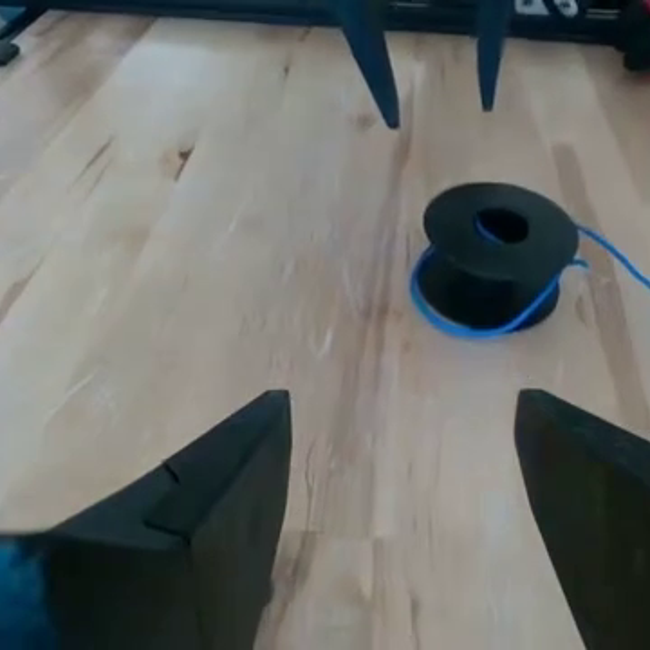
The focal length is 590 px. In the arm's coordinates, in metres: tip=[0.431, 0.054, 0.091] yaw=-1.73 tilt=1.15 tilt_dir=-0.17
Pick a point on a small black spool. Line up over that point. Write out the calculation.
Small black spool: pixel (501, 232)
Where the gripper would land: (380, 614)
Offset right in the image ≈ 0.058 m
Offset up in the image ≈ 0.154 m
Image right, in the arm's axes = (cos(yaw), sin(yaw)) = (cos(-1.73), sin(-1.73)) = (-0.159, -0.987)
Image up, in the arm's axes = (-sin(yaw), cos(yaw)) = (0.987, -0.159)
Move = offset right · image right + offset up · image up = 0.058 · (-0.159, -0.987) + 0.154 · (0.987, -0.159) = (0.143, -0.082) m
New position = tip + move = (0.431, 0.054) + (0.143, -0.082) = (0.574, -0.028) m
Distance to move = √(0.143² + (-0.082)²) = 0.165 m
Lined up to begin with (within 0.02 m)? 0.165 ≥ 0.02, so no
